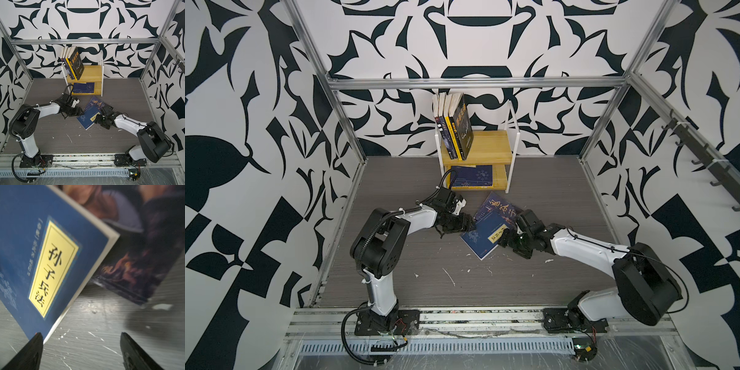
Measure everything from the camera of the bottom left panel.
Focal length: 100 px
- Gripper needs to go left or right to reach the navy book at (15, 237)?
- Left.
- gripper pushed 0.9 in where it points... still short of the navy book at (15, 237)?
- Yes.
